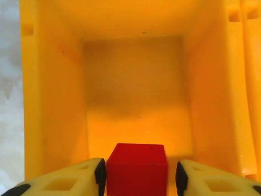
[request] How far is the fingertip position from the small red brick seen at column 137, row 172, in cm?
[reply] Roughly 0.7 centimetres.
